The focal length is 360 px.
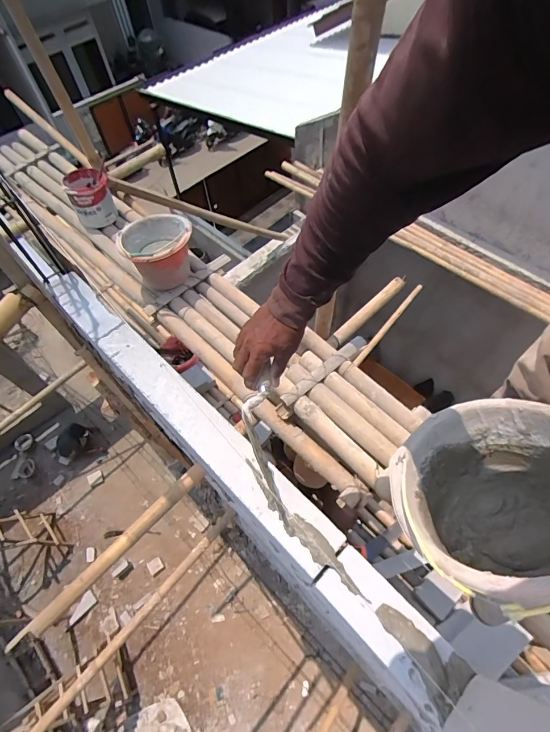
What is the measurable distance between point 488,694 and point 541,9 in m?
0.58

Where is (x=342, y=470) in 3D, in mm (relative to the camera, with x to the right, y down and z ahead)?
(194, 301, 1051)

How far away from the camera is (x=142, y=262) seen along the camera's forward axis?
4.098 ft

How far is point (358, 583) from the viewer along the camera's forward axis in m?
0.50

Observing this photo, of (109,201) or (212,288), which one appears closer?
(212,288)

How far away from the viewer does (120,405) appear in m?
1.33

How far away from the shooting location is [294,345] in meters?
0.54

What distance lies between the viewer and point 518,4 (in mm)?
197

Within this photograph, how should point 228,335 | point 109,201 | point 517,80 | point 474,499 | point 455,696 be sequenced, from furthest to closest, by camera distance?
point 109,201 → point 228,335 → point 474,499 → point 455,696 → point 517,80

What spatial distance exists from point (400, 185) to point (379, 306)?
117.1cm

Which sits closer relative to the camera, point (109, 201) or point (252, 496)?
point (252, 496)

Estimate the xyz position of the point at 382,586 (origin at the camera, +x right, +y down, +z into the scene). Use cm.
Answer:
(14.8, 30.4, 50.1)

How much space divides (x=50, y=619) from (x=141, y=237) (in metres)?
1.25

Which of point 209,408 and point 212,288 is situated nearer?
point 209,408

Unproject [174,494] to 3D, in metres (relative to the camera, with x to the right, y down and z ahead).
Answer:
(-0.308, 0.395, 1.119)

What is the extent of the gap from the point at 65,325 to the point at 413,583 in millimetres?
1885

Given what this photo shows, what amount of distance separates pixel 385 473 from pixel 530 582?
0.56 m

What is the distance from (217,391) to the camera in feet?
8.14

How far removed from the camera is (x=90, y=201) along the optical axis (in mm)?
1536

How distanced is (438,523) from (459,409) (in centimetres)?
20.1

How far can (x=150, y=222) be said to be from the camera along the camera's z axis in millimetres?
1405

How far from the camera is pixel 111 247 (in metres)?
1.58

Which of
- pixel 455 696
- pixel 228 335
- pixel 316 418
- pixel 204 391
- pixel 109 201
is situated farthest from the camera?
pixel 204 391
